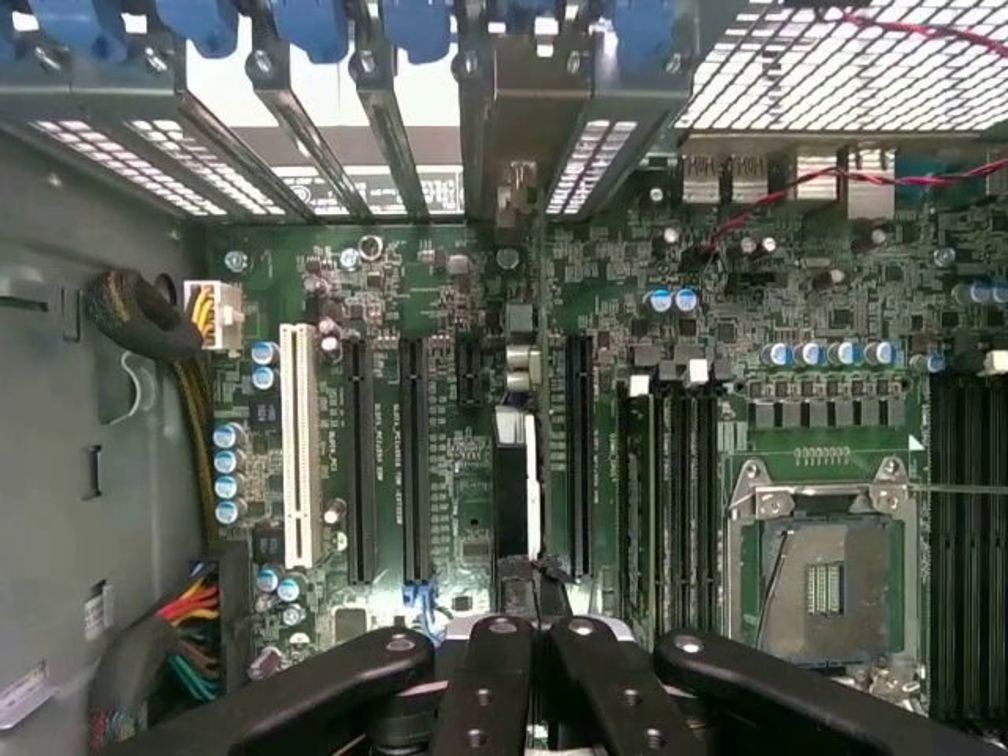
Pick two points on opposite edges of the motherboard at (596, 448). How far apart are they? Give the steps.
Real size: about 27.0 cm
Opposite edges: (218, 448), (930, 448)
Size in pixels = 930 - 218 = 712 px
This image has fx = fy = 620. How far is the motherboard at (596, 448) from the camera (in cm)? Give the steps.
Depth = focal length * real size / size in pixels = 620 * 27.0 / 712 = 23.5 cm
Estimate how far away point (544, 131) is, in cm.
14.4
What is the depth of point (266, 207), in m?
0.206
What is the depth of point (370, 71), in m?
0.122
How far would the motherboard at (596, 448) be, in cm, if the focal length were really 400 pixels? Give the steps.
Depth = focal length * real size / size in pixels = 400 * 27.0 / 712 = 15.2 cm
